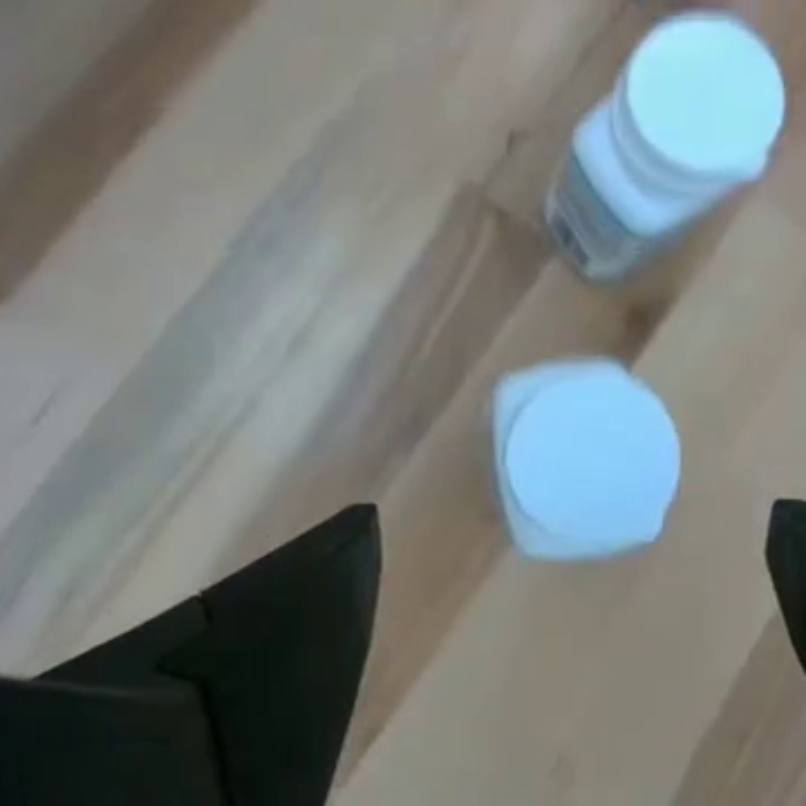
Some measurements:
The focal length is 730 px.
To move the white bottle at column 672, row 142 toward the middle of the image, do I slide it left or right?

left

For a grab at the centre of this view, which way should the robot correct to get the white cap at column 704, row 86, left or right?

right

